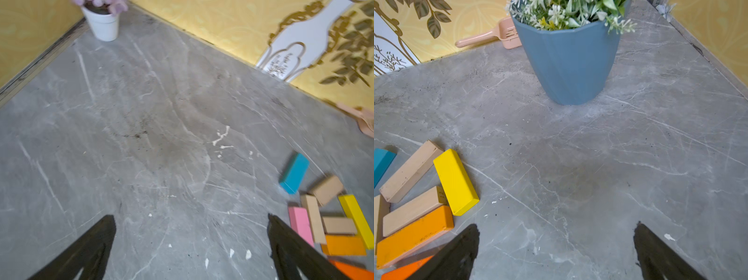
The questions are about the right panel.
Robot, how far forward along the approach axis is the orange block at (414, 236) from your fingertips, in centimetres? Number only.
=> 6.6
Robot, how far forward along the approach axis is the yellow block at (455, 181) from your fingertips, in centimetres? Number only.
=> 11.1
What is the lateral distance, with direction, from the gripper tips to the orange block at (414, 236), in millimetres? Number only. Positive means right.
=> -176
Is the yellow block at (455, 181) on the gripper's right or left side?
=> left
